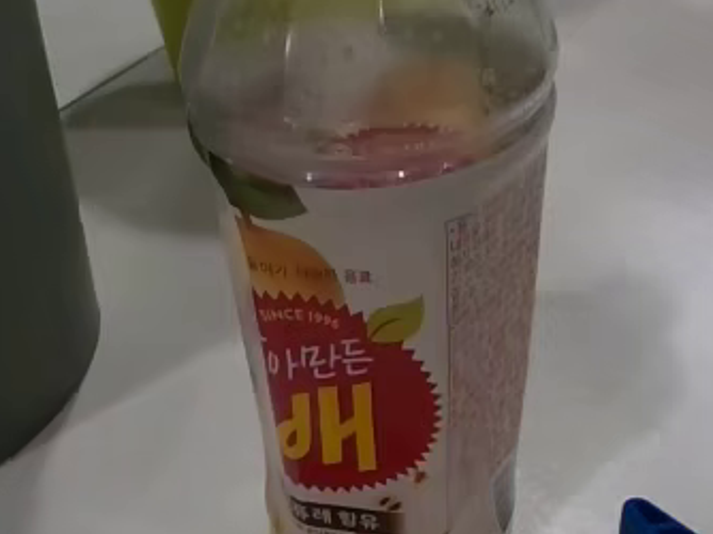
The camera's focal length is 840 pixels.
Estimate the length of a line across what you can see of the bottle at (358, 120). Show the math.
True size ≈ 6.2 cm
Opposite edges: (188, 120), (549, 120)
Size in pixels = 549 - 188 = 361 px
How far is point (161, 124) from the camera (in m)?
0.440
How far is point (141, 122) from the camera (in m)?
0.444
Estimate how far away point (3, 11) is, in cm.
22.3
